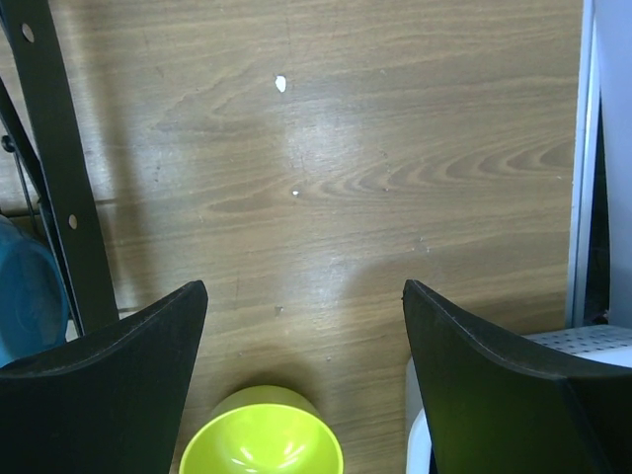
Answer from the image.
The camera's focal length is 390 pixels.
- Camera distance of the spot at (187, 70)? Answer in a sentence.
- The depth of the spot at (187, 70) is 251mm.
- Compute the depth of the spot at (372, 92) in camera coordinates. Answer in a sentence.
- In camera coordinates, the spot at (372, 92) has a depth of 270mm.
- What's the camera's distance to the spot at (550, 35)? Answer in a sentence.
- In camera coordinates, the spot at (550, 35) has a depth of 278mm.
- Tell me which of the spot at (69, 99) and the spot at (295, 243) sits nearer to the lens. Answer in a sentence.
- From the camera's viewpoint, the closer of the spot at (69, 99) and the spot at (295, 243) is the spot at (69, 99).
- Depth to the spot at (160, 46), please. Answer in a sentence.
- The camera is separated from the spot at (160, 46) by 246mm.
